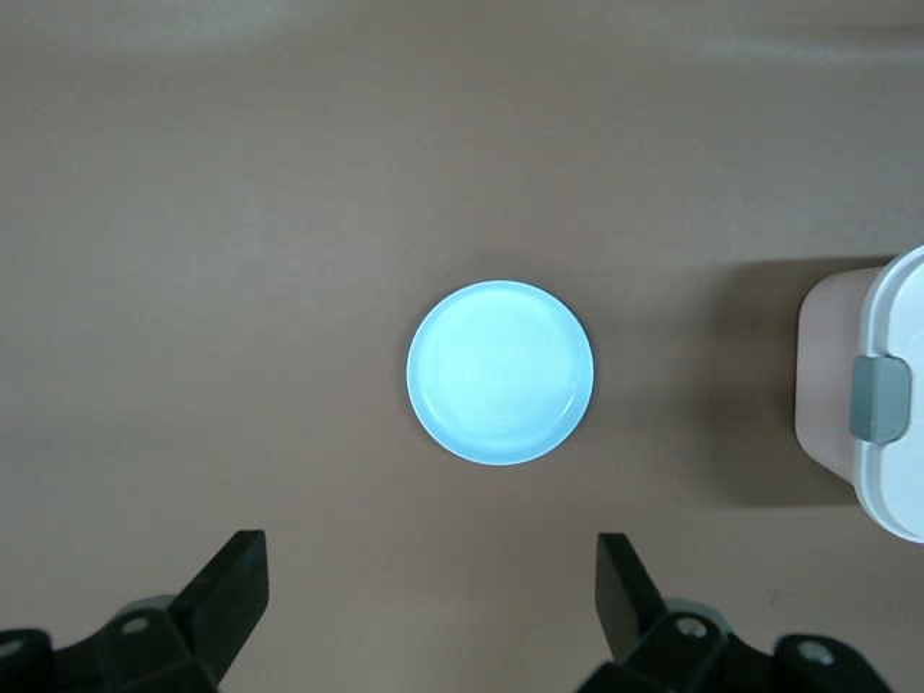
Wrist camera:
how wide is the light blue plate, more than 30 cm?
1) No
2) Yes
1)
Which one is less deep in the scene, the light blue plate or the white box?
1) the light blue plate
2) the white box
2)
